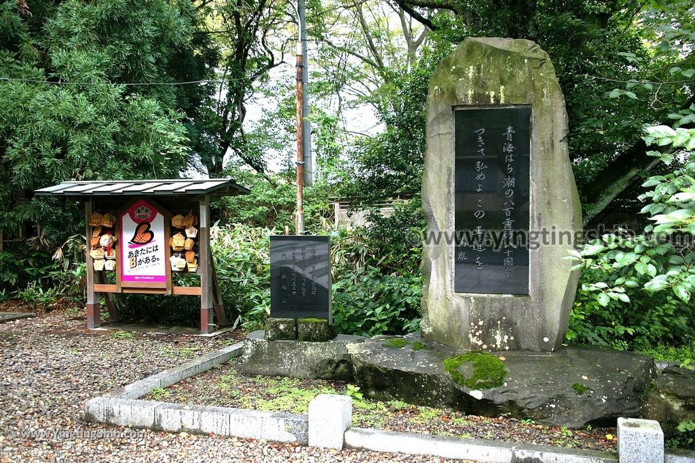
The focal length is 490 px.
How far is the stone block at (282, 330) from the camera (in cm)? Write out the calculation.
Edges: (264, 329), (296, 329)
Real span ≈ 33.7 cm
Apparent span = 296 − 264 = 32 px
Depth = focal length × real span ÷ apparent span = 490 × 33.7 ÷ 32 = 516.0 cm
